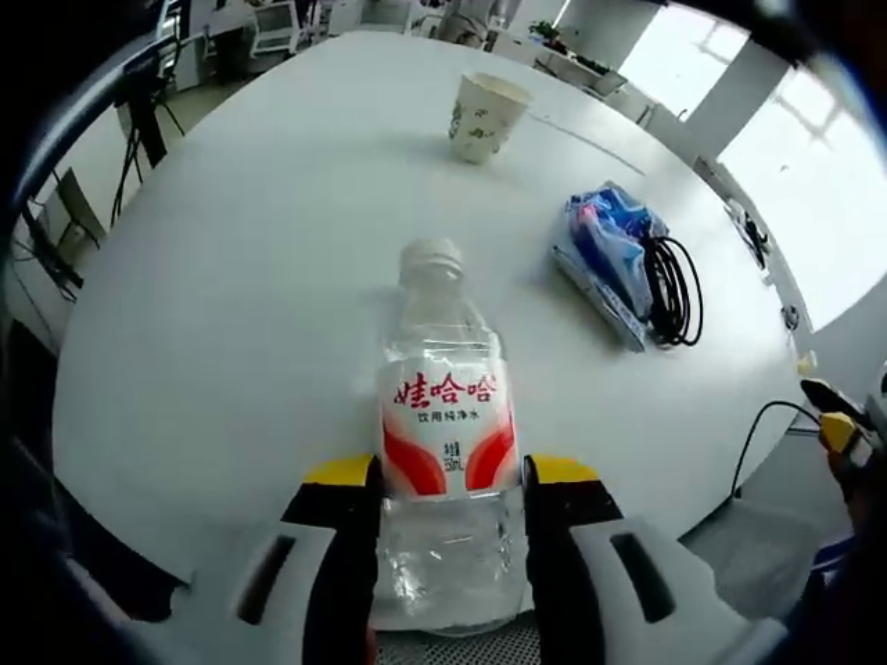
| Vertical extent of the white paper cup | 8.2 cm |
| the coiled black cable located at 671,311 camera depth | 24.0 cm |
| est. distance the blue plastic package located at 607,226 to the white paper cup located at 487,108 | 14.1 cm |
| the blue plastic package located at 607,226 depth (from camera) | 21.2 cm |
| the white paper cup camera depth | 18.9 cm |
